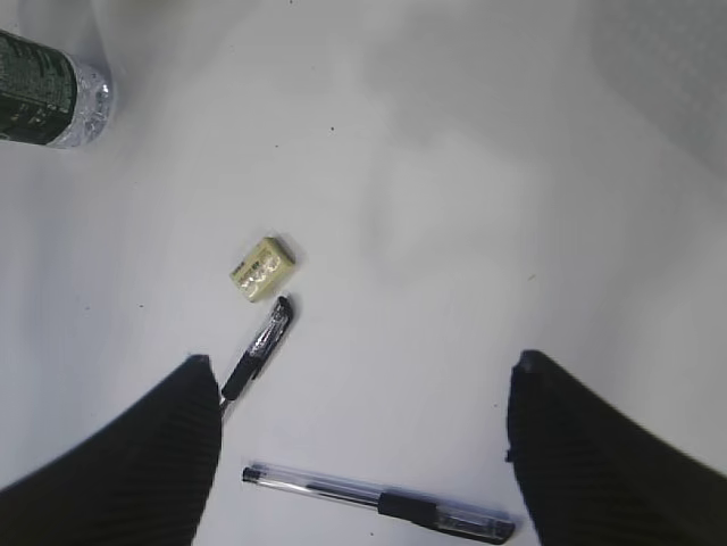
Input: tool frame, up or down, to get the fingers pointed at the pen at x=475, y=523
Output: down
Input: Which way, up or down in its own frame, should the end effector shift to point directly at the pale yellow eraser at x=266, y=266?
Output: down
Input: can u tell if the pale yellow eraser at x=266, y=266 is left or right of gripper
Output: left
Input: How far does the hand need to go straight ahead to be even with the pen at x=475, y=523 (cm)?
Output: 9.6 cm
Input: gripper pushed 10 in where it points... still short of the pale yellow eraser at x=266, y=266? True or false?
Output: false
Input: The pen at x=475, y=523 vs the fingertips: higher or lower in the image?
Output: lower
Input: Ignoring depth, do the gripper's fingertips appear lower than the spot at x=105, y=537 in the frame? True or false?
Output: false
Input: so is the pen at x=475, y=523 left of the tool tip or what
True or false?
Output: false
